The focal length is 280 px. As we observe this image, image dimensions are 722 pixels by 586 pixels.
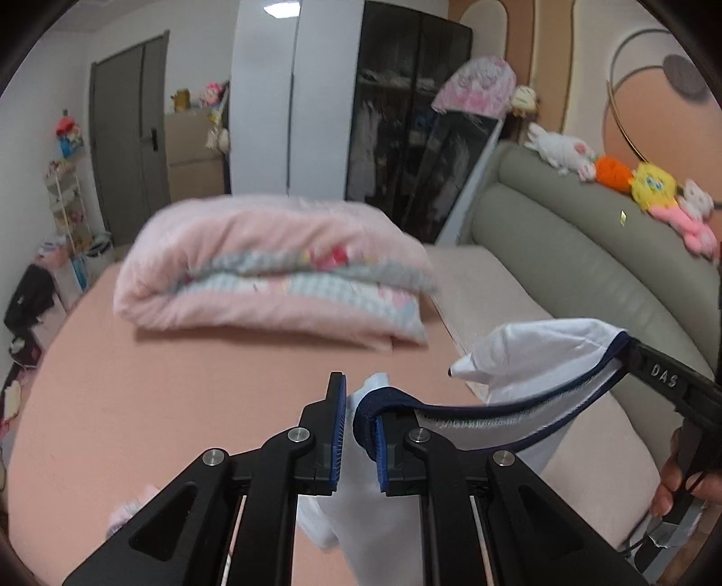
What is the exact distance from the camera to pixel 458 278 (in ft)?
3.336

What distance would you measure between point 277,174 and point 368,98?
815 mm

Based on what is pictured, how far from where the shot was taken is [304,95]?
1.352 m

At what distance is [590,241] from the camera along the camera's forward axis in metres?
0.739

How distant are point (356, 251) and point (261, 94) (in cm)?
152.0

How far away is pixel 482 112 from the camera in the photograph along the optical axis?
1288mm

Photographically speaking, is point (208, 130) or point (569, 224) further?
point (208, 130)

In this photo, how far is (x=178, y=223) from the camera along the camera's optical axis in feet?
2.045

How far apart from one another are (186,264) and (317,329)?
39.6cm

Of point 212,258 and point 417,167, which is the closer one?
point 212,258

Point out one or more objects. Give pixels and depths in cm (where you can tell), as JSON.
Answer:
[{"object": "bed", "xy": [181, 406], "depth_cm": 53.7}, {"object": "folded pink quilt", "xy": [271, 280], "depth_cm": 66.5}, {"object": "white garment", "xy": [537, 356]}]

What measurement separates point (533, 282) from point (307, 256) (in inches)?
35.96

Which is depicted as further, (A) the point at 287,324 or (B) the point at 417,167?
(B) the point at 417,167

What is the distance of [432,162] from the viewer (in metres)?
1.778

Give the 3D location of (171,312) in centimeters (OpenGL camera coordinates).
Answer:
(-52.4, -0.9, -65.7)

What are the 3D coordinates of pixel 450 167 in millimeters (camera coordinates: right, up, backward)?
(683, 1048, -1803)

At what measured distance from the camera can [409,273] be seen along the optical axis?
27.25 inches

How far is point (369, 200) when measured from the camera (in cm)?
196.0
